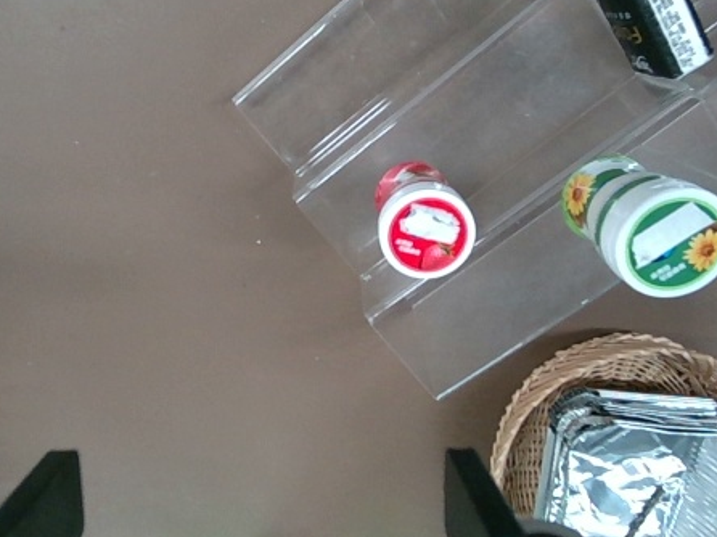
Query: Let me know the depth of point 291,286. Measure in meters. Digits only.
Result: 0.553
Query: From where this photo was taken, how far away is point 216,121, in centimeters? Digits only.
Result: 49.7
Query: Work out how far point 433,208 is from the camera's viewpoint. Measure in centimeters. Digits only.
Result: 35.0
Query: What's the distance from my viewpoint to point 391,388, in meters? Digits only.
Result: 0.593
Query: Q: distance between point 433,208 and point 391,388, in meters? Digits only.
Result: 0.284
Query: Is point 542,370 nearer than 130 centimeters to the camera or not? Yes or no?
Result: yes
